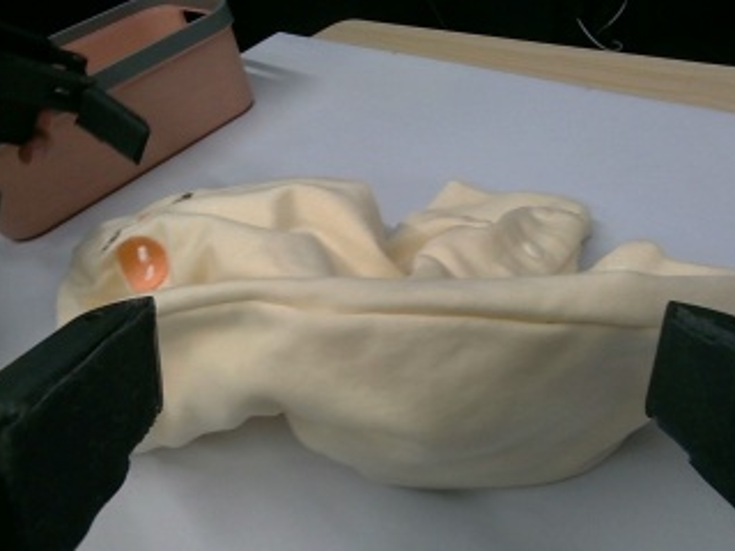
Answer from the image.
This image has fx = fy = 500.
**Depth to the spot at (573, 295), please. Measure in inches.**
4.7 in

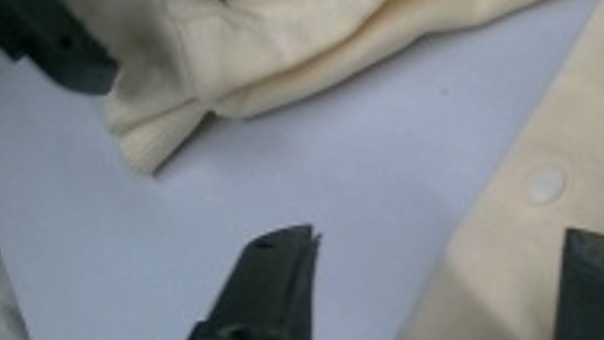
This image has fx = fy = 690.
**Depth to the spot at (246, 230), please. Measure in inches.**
7.4 in

